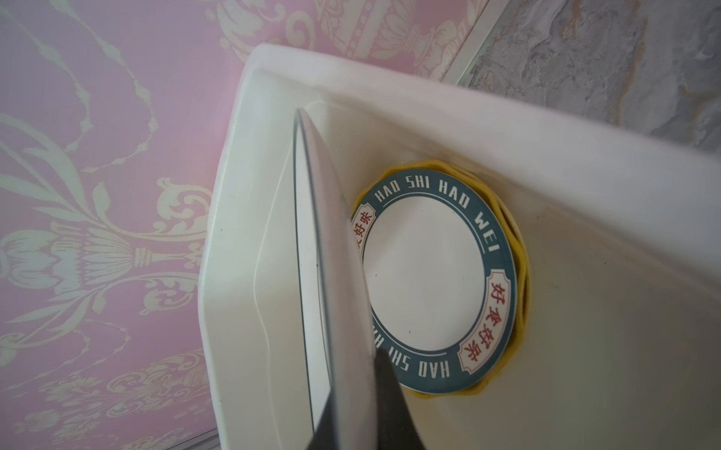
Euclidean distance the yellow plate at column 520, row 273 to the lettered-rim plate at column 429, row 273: 0.07m
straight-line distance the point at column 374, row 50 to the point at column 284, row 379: 0.27m
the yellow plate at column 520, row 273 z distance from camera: 0.17m
